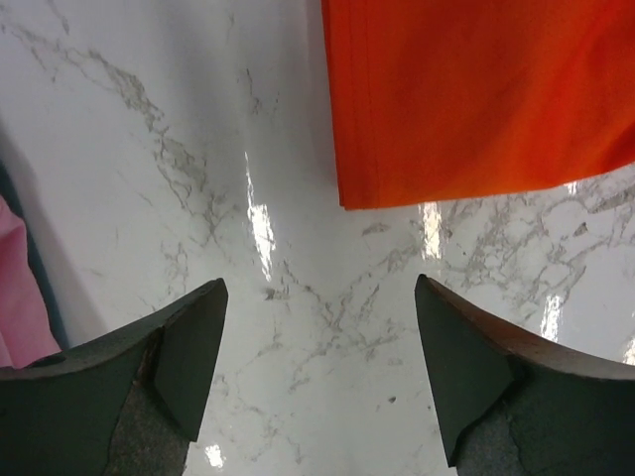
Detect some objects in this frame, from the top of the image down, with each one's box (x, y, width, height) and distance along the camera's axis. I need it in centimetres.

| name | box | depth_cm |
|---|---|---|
| orange cloth | [322, 0, 313, 209] | 14.5 |
| pink cloth | [0, 196, 60, 172] | 17.3 |

